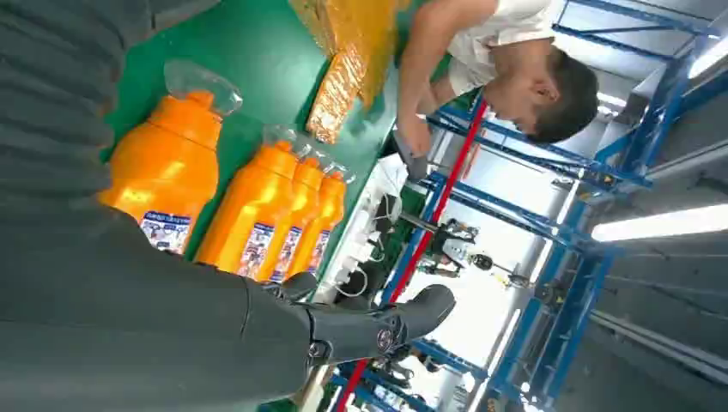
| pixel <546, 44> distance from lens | 31.6 in |
